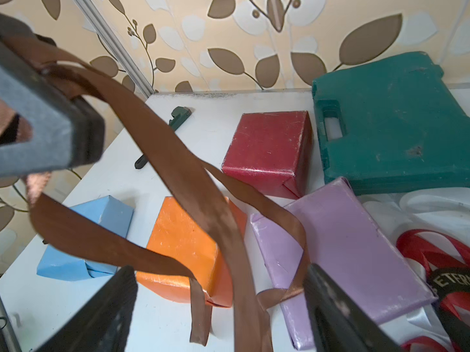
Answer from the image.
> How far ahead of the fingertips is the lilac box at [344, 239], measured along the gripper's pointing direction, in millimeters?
It's 119 millimeters.
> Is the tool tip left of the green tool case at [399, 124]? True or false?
true
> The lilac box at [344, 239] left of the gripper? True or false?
false
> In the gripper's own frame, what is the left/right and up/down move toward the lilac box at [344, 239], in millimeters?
Shift 143 millimeters right and 104 millimeters down.
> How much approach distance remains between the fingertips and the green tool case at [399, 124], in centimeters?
24.8 centimeters along the approach axis.
